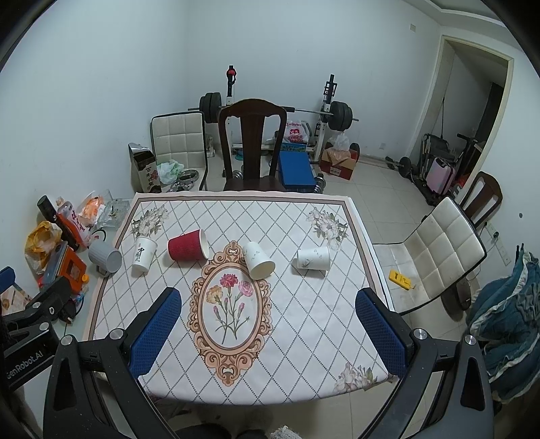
What's the camera's distance to the table at x=121, y=304 (m)? Return JSON. -> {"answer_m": 0.46}
What's the camera's distance to the spot at x=173, y=309 (m)? Return JSON. -> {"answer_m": 0.10}
What's the camera's distance to the spot at x=213, y=114 (m)? Return JSON. -> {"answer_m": 1.74}
What's the camera's distance to the spot at x=357, y=189 (m)? Return JSON. -> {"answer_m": 2.14}
